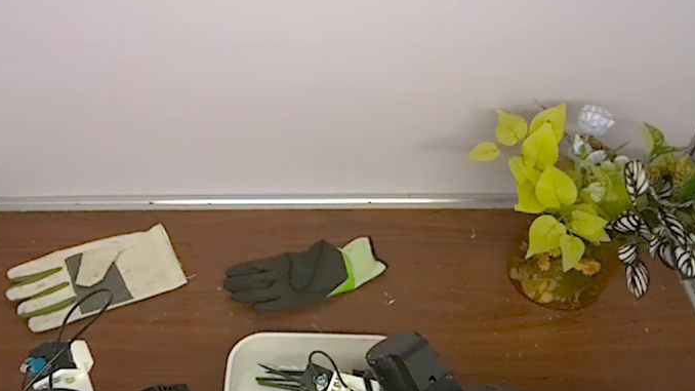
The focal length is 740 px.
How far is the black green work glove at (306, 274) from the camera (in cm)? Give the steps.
Edge pixels: (232, 293), (381, 256)
Physical size ≈ 24.1 cm
Size in pixels = √((381 − 232)² + (293 − 256)²) = 154 px
Distance = focal length × physical size / size in pixels = 740 × 24.1 / 154 = 115.8 cm
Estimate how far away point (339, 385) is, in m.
0.821
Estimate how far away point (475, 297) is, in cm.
111.7
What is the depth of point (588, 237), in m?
0.913
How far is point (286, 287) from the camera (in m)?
1.119
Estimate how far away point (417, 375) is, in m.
0.718
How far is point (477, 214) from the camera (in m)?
1.225
